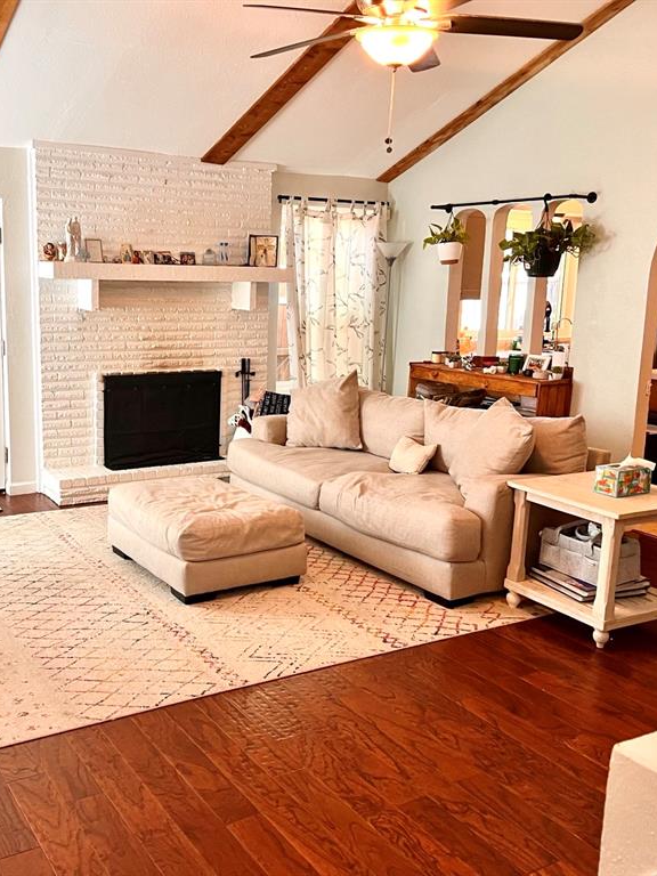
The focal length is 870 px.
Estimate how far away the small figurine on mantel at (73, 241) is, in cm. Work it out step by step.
Endpoints: (73, 216), (75, 260)
Real size: about 30.0 cm
Size in the image = sqrt((75 - 73)^2 + (260 - 216)^2) = 44 px
Depth = focal length * real size / size in the image = 870 * 30.0 / 44 = 593.2 cm
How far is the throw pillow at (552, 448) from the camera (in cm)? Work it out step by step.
Endpoints: (526, 463), (587, 463)
Real size: about 30.4 cm
Size in the image = 587 - 526 = 61 px
Depth = focal length * real size / size in the image = 870 * 30.4 / 61 = 433.6 cm
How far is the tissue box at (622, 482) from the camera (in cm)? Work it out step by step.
Endpoints: (594, 479), (651, 483)
Real size: about 25.1 cm
Size in the image = sqrt((651 - 594)^2 + (483 - 479)^2) = 57 px
Depth = focal length * real size / size in the image = 870 * 25.1 / 57 = 383.1 cm
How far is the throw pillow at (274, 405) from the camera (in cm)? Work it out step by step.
Endpoints: (255, 403), (290, 403)
Real size: about 25.5 cm
Size in the image = 290 - 255 = 35 px
Depth = focal length * real size / size in the image = 870 * 25.5 / 35 = 633.9 cm
